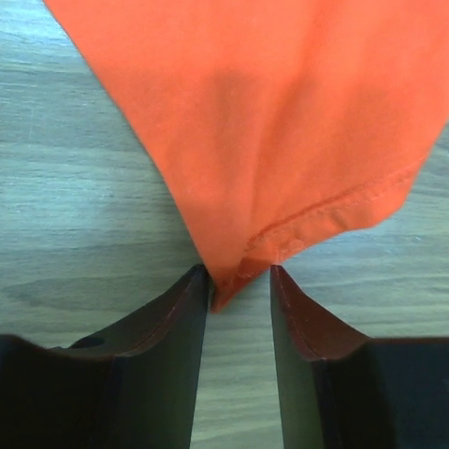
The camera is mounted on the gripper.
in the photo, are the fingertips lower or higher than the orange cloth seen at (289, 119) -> Lower.
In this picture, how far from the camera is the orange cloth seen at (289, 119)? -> 0.138 meters.
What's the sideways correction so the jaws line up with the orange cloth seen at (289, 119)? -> Right by 0.020 meters.
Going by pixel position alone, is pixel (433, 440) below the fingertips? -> Yes.
